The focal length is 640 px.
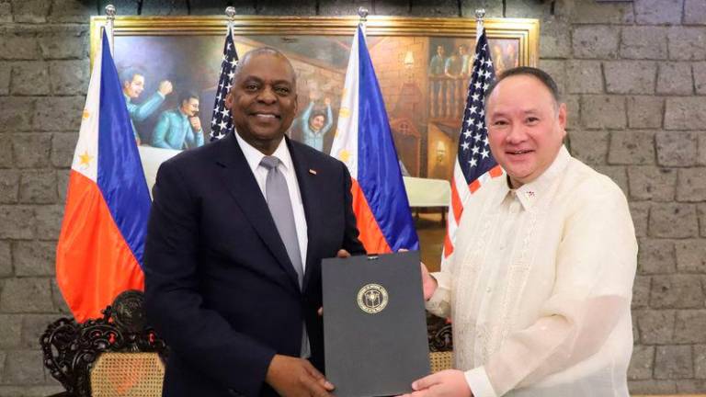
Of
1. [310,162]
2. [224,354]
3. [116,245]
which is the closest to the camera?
[224,354]

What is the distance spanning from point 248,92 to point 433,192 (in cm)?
246

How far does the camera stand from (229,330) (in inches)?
72.2

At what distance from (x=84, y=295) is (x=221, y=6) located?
206 cm

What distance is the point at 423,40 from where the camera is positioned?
4.30 m

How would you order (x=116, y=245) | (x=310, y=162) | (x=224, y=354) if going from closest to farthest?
(x=224, y=354), (x=310, y=162), (x=116, y=245)

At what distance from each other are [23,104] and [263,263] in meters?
3.20

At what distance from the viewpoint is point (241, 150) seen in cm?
205

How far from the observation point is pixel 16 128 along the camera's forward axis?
4277mm

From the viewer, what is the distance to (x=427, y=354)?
6.08 ft

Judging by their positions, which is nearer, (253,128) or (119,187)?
(253,128)

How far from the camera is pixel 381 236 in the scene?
395 cm

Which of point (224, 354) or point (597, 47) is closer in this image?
point (224, 354)

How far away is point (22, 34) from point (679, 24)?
450cm

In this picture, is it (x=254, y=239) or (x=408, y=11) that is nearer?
(x=254, y=239)

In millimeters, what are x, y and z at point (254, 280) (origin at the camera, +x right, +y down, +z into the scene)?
(-292, 243, 1886)

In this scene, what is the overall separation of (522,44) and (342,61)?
123cm

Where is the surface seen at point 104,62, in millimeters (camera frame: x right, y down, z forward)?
(-1531, -841, 3926)

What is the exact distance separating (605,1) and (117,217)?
3.52 metres

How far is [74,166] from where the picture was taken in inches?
150

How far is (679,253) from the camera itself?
4.45 metres

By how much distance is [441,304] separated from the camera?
2211mm

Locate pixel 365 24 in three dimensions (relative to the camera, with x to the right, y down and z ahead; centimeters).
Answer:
(8, -113, 414)
